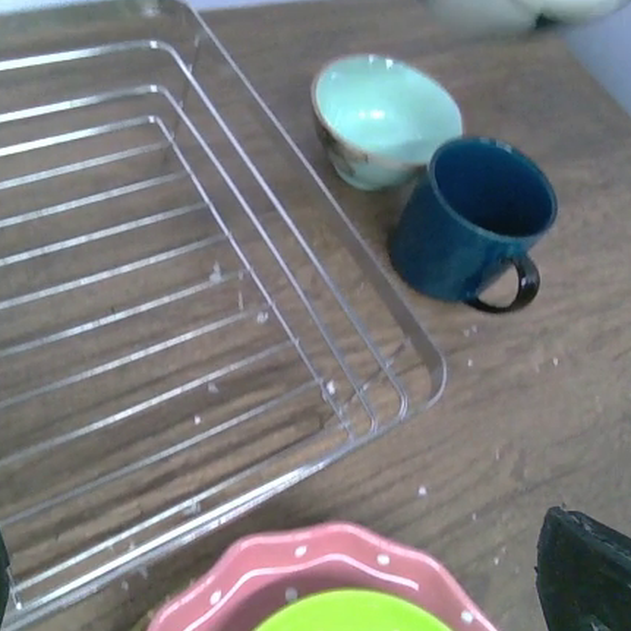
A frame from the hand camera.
**Does the dark blue mug fit in 7 centimeters of space side to side?**
nope

**Which is further off, the dark blue mug or the larger pink plate?**
the dark blue mug

**Say how far the larger pink plate seen at <267, 570> is from the rack seen at <94, 319>. Give it in cm.**
18.9 centimeters

